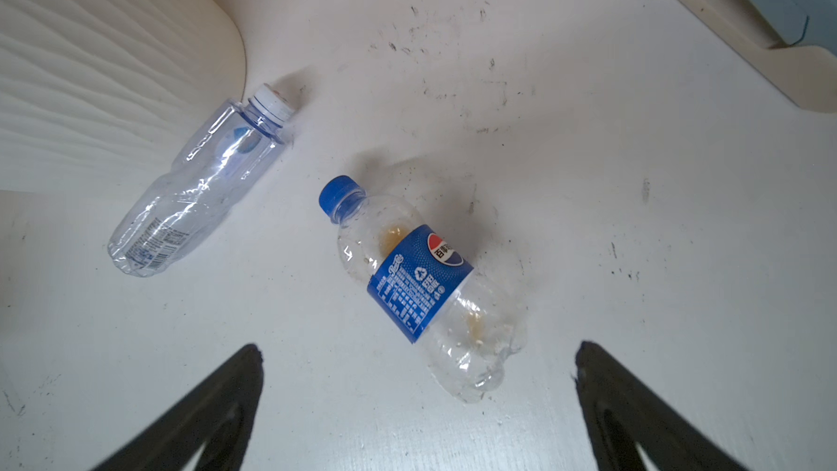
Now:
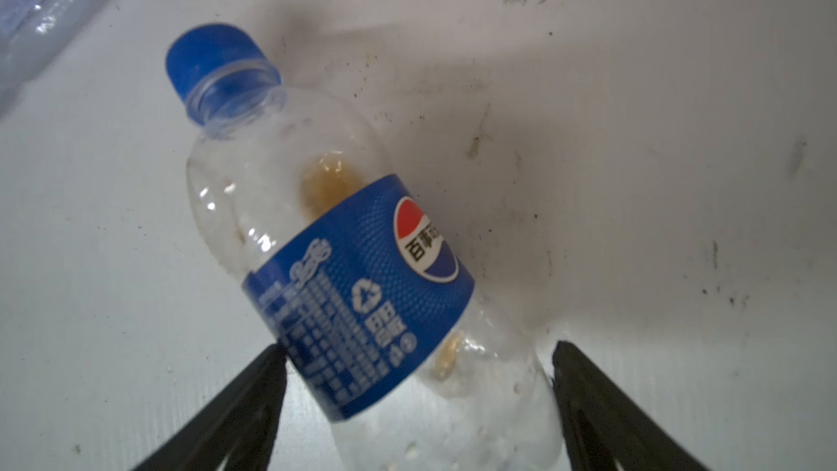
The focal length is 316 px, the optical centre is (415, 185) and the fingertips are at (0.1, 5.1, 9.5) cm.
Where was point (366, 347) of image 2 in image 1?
[424, 294]
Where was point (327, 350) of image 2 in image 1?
[408, 300]
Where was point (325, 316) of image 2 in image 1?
[405, 285]
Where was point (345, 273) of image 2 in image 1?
[410, 266]
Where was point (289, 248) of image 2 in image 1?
[385, 262]
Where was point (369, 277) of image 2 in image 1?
[420, 266]
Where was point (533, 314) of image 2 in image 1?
[519, 295]
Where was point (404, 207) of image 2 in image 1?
[431, 237]
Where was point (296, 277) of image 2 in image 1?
[391, 272]
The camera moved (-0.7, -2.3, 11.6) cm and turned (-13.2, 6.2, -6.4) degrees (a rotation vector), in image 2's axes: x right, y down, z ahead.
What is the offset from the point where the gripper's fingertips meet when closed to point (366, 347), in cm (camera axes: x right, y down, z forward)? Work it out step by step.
In image 1: (424, 294)
Lens distortion: small
With the camera's turn undone = (424, 294) rotated by (13.2, -6.2, 6.4) degrees = (382, 216)
Parallax in y = 216 - 347 = -131 px
Pixels from centre = 216 - 185 = 31 px
Depth = (focal length * move down - pixels from centre * move ahead) / parallax = (316 * (-2.3) - 31 * 11.6) / (-131) = (-726.8 - 359.6) / (-131) = -1086.4 / (-131) = 8.3 cm
Right of the camera ~ -1.3 cm
Down from the camera ~ 4.0 cm
Offset = (right, down, depth) - fingertips = (-1.3, 4.0, 8.3) - (0.1, 5.1, 9.5) = (-1.4, -1.1, -1.2) cm
Is that point where the fingertips would close? maybe
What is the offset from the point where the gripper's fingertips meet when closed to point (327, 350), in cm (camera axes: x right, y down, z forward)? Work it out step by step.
In image 1: (408, 300)
Lens distortion: small
With the camera's turn undone = (408, 300) rotated by (13.2, -6.2, 6.4) degrees = (366, 220)
Parallax in y = 220 - 350 = -130 px
Pixels from centre = 220 - 185 = 35 px
Depth = (focal length * move down - pixels from centre * move ahead) / parallax = (316 * (-2.3) - 35 * 11.6) / (-130) = (-726.8 - 406) / (-130) = -1132.8 / (-130) = 8.7 cm
Right of the camera ~ -2.5 cm
Down from the camera ~ 4.3 cm
Offset = (right, down, depth) - fingertips = (-2.5, 4.3, 8.7) - (0.1, 5.1, 9.5) = (-2.6, -0.8, -0.8) cm
Is that point where the fingertips would close? maybe
